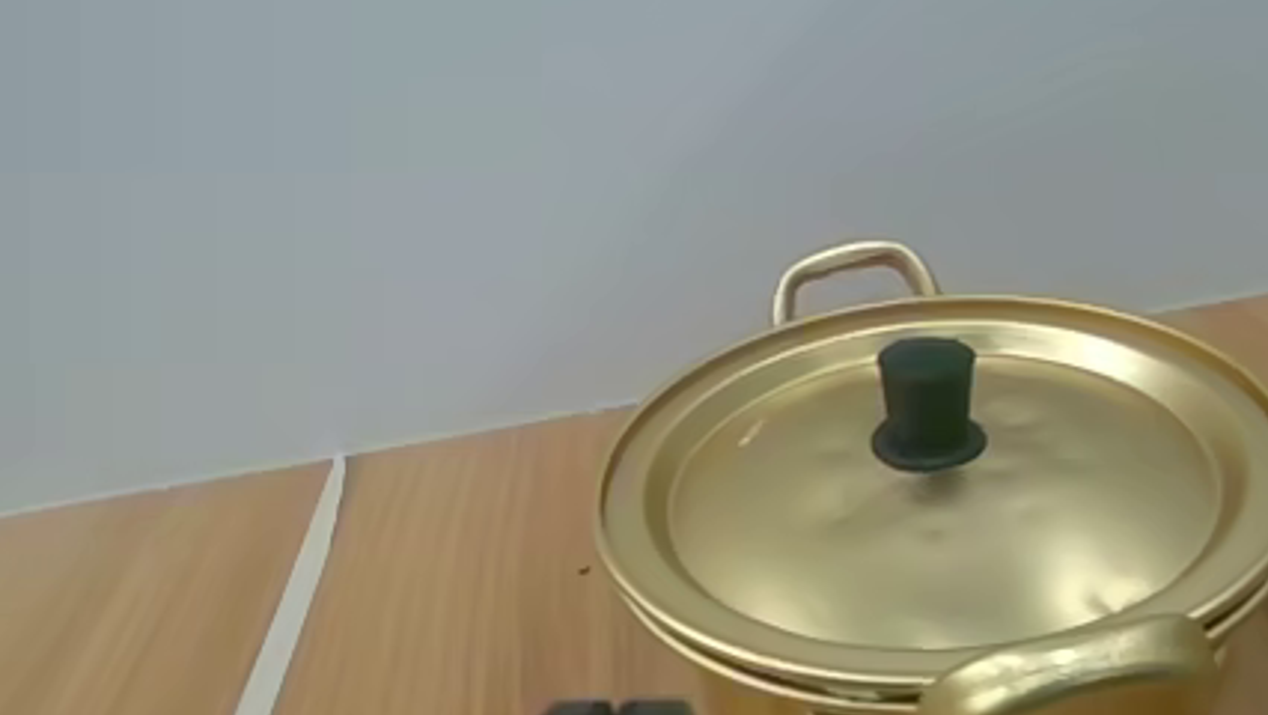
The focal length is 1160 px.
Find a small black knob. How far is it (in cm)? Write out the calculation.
Location: (927, 433)
Endpoints: (930, 338), (930, 472)
Size in the image = 472 - 338 = 134 px
Real size ~ 3.2 cm
Depth = focal length * real size / size in the image = 1160 * 3.2 / 134 = 27.7 cm
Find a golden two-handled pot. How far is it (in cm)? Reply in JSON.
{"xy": [953, 543], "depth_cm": 25.4}
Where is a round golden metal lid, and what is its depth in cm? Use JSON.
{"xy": [1132, 484], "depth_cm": 26.6}
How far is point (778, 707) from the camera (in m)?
0.24
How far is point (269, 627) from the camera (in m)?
0.40
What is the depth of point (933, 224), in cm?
47.1
